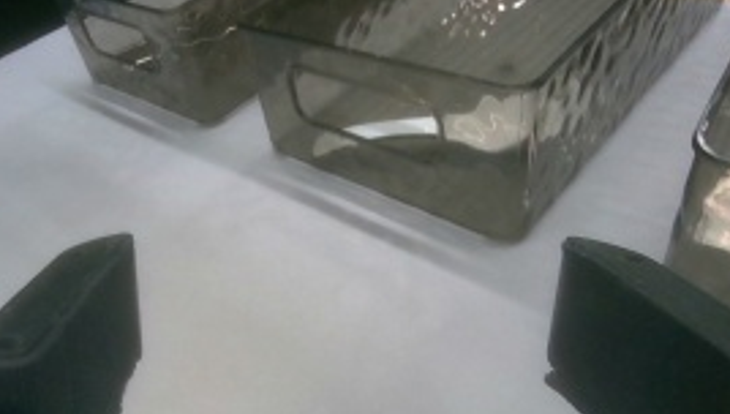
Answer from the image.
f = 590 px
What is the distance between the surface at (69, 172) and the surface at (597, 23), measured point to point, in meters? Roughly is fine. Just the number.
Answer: 0.29
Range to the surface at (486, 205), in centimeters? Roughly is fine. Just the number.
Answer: 25
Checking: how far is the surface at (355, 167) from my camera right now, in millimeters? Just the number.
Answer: 292
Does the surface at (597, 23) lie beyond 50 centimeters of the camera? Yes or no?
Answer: No
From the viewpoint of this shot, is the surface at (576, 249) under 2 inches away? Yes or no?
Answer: No
